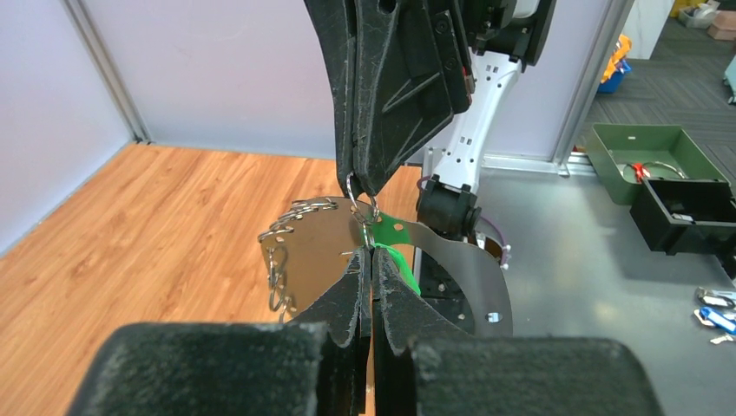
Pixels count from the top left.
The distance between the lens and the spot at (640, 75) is 3.016 meters.
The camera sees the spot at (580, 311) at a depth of 0.557 meters.
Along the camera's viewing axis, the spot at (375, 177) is 0.148 meters out.
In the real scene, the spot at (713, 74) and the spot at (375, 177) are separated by 4.158 meters, point to point.
